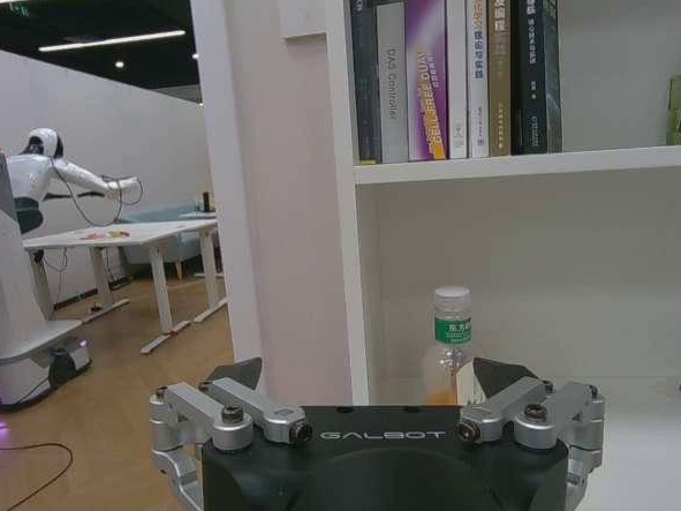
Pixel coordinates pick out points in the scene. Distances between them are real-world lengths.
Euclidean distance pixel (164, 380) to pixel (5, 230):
1.0 m
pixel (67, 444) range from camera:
1.9 m
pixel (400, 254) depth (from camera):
0.7 m
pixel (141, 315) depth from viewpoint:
3.5 m
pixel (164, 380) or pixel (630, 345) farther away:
pixel (164, 380)
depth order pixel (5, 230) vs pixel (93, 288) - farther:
pixel (93, 288)
